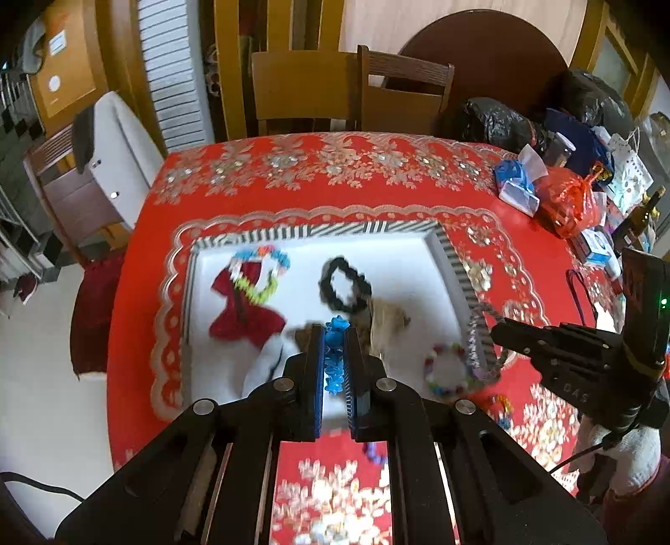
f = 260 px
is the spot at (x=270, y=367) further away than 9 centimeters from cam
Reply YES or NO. YES
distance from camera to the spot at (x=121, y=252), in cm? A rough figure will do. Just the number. 66
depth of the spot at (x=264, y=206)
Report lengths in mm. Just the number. 367
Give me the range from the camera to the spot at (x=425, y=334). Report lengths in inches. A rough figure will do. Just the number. 11
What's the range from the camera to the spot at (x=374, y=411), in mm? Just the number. 71
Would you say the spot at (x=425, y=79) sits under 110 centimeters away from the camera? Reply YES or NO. YES
